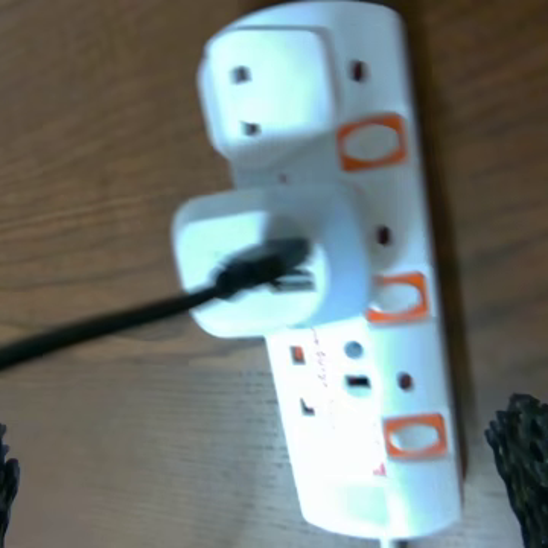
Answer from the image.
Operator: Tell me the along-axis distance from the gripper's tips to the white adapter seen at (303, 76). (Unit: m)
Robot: About 0.102 m.
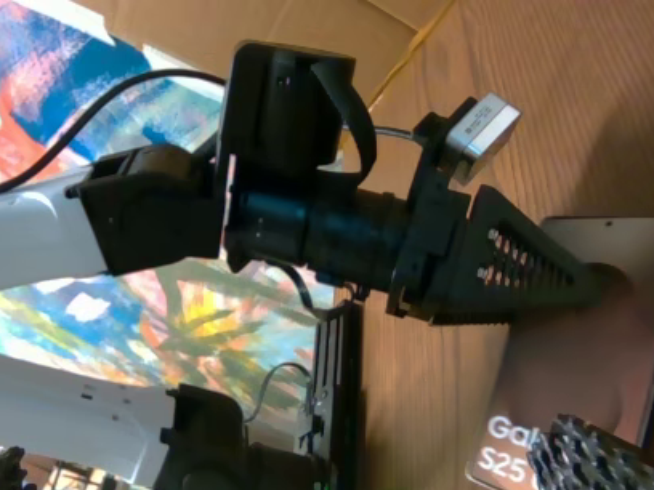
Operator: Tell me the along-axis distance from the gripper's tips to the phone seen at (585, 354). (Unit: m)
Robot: About 0.160 m.
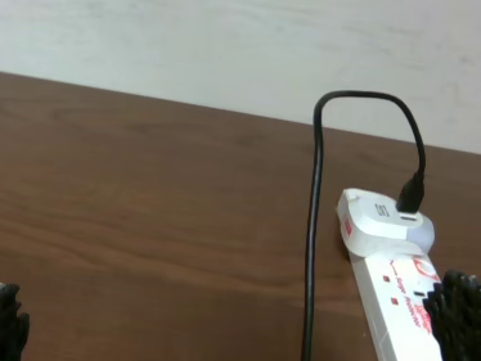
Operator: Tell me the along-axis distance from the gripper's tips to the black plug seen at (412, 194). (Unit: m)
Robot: About 0.231 m.
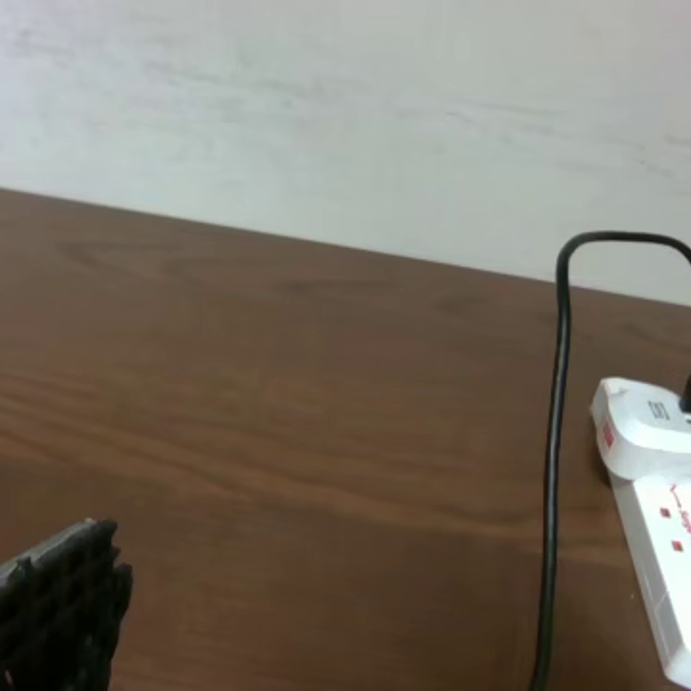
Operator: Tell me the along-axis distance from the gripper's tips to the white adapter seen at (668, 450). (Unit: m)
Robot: About 0.204 m.
